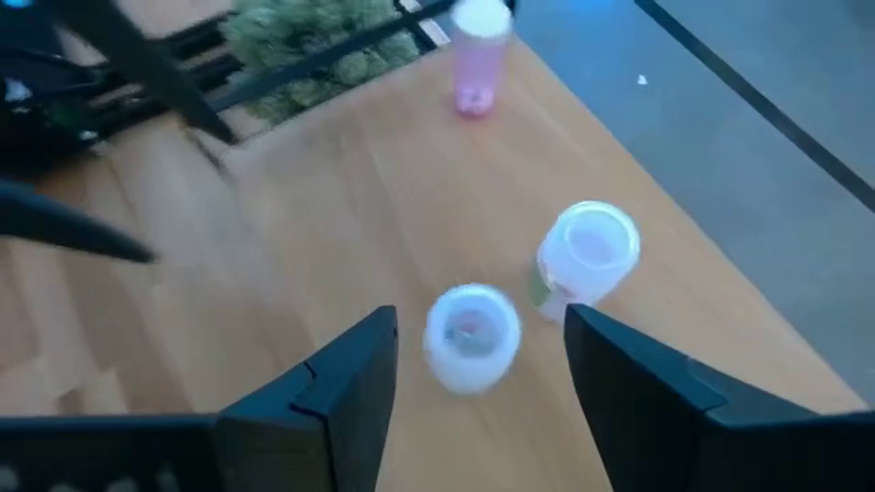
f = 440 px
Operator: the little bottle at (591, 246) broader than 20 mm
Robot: yep
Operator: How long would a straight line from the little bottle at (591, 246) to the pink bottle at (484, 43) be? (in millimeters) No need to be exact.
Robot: 112
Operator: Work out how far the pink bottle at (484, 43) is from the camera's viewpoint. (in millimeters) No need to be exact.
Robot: 207
